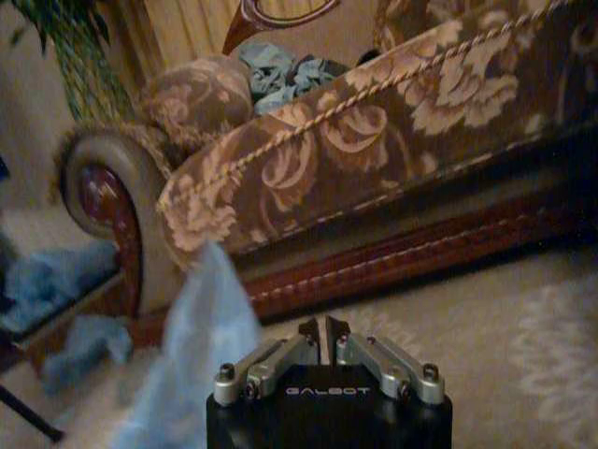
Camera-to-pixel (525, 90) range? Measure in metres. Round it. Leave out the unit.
0.5
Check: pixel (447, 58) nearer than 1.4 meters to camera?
Yep.
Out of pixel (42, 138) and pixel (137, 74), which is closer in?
pixel (42, 138)
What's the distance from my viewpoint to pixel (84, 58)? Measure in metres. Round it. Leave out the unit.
1.7
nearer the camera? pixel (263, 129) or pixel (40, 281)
pixel (263, 129)
